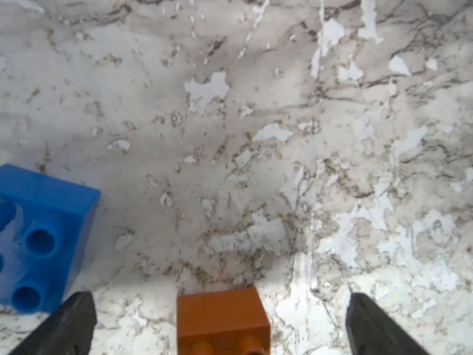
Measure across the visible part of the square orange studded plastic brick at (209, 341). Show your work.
Real size ~ 3.0 cm
Edges: (177, 342), (269, 340)
Size in pixels = sqrt((269 - 177)**2 + (342 - 340)**2) = 92 px
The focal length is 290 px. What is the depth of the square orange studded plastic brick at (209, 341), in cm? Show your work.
Distance = focal length * real size / size in pixels = 290 * 3.0 / 92 = 9.5 cm
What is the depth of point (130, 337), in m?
0.116
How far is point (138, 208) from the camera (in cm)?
10.7
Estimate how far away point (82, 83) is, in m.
0.098
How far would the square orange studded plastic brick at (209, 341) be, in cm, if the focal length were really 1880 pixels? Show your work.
Distance = focal length * real size / size in pixels = 1880 * 3.0 / 92 = 61.3 cm
